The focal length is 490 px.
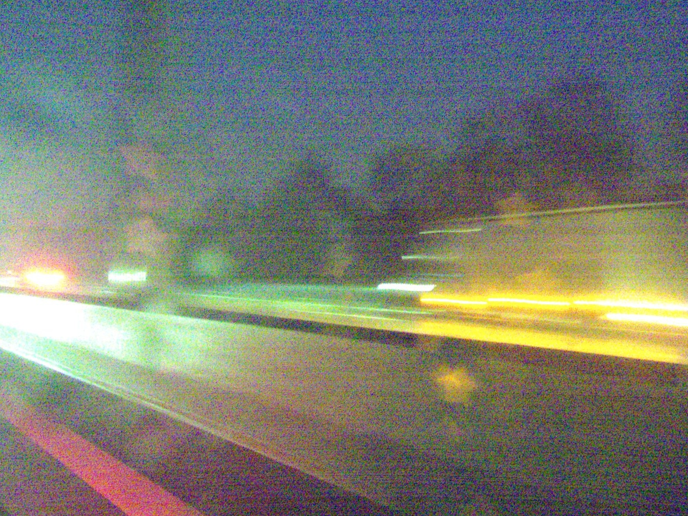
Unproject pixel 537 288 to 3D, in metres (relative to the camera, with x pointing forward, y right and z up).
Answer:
(14.88, 5.97, -0.91)

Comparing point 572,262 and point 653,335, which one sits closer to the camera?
point 653,335

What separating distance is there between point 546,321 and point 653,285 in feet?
10.3

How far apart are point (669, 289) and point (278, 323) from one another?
11.4 metres

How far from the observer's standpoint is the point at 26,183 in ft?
4.12

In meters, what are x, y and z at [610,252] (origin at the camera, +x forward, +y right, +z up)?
(13.48, 7.53, 0.15)

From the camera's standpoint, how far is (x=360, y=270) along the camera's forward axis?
4374cm

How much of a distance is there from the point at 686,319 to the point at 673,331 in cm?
45

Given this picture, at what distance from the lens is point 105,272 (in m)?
77.1

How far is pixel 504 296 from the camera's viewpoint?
15.8 metres

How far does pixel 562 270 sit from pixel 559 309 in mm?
1166

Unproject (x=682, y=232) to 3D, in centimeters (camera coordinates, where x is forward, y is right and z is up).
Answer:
(1228, 879, 65)

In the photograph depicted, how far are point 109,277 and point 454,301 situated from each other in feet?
223

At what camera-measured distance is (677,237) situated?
12.3 meters

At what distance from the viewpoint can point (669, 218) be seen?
12513mm

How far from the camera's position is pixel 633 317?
13.1 metres

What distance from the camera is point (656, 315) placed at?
12.6m

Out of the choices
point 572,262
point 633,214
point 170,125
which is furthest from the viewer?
point 572,262

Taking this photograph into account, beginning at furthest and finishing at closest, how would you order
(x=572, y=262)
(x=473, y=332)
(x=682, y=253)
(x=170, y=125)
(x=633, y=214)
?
(x=473, y=332) > (x=572, y=262) > (x=633, y=214) > (x=682, y=253) > (x=170, y=125)

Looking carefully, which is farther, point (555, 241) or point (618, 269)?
point (555, 241)

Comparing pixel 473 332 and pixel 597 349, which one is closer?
pixel 597 349

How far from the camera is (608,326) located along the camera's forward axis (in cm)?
1370

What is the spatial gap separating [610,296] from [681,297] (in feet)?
5.59
